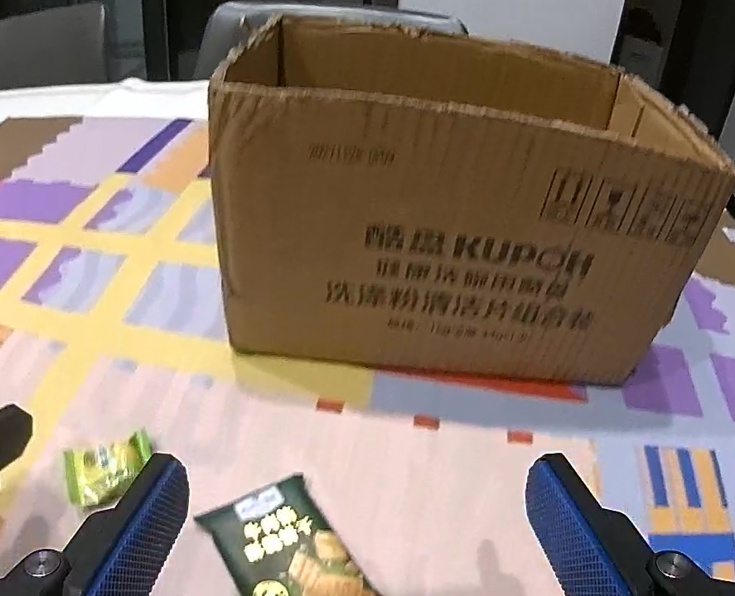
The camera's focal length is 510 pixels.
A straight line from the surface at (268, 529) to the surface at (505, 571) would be 10.5 cm long.
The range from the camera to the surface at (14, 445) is 12.0 cm.
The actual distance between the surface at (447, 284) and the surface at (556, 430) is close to 10.4 cm.
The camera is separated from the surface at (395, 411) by 25.8 cm.
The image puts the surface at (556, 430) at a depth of 25.6 cm.
